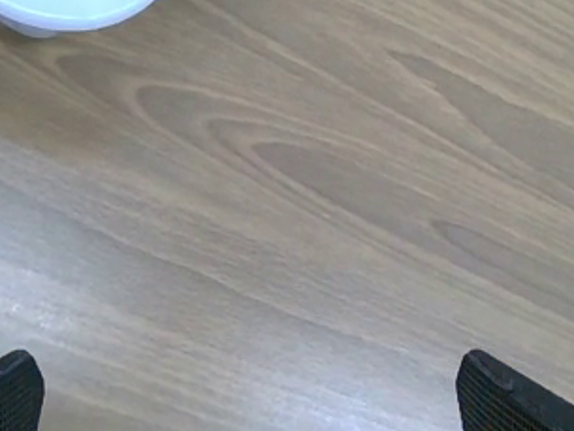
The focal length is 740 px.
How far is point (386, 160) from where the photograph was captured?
1.184 ft

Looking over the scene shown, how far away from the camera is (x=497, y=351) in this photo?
1.177 feet

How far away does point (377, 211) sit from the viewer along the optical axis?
13.91 inches

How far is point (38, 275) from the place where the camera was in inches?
11.70

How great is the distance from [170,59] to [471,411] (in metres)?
0.240

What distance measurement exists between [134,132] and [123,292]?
7.0 cm

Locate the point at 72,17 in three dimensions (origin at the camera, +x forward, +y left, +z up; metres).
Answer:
(0.215, 0.061, 0.056)

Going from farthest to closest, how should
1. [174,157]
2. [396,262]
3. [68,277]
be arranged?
[396,262]
[174,157]
[68,277]

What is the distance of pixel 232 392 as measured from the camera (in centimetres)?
31.2

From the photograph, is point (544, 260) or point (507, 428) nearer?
point (507, 428)

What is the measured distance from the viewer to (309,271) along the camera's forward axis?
33.6 centimetres

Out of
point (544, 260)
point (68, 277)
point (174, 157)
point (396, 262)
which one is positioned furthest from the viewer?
point (544, 260)

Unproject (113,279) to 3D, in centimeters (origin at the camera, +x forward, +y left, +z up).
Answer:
(30.7, 7.3, -2.7)

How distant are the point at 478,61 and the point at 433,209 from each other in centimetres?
8.6

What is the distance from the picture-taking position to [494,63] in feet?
1.292

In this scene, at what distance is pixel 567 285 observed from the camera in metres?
0.380

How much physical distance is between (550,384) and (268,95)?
200mm

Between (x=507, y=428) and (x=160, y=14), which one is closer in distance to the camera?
(x=507, y=428)

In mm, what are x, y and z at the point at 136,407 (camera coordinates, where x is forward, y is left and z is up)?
(298, 62, -79)

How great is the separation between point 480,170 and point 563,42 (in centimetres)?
9.6

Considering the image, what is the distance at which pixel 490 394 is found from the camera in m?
0.129

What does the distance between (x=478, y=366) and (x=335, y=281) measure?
0.659ft

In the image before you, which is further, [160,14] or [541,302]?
[541,302]
